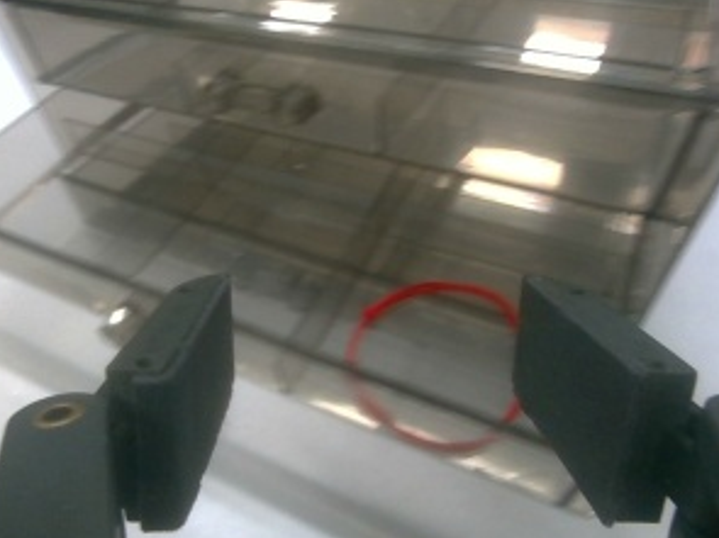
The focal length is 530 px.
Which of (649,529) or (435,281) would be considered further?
(435,281)

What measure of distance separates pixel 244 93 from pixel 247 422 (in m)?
0.105

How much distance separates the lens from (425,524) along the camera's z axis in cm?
15.1

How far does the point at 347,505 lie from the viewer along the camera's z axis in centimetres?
15.5

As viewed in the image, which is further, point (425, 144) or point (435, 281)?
point (435, 281)

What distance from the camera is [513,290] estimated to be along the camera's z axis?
8.04 inches

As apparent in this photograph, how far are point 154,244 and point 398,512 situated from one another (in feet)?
0.493

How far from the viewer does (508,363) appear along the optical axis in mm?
183

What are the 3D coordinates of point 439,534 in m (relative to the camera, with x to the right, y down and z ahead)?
(0.023, 0.075, 0.150)

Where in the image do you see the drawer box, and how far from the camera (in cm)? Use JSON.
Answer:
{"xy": [398, 130], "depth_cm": 14.6}

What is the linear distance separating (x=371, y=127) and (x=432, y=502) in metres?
0.110

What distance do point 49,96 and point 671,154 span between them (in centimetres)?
21.7

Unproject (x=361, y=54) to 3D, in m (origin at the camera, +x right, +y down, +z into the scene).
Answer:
(0.000, -0.054, 0.134)

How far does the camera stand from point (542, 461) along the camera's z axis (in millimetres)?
100

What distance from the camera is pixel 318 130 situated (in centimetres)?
15.7

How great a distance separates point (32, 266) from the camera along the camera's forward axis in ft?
0.513

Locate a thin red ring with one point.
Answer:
(439,368)

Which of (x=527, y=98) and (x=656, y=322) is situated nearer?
(x=527, y=98)

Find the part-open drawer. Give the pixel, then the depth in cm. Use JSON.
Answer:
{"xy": [281, 300], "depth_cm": 20.5}

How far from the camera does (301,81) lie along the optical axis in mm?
148
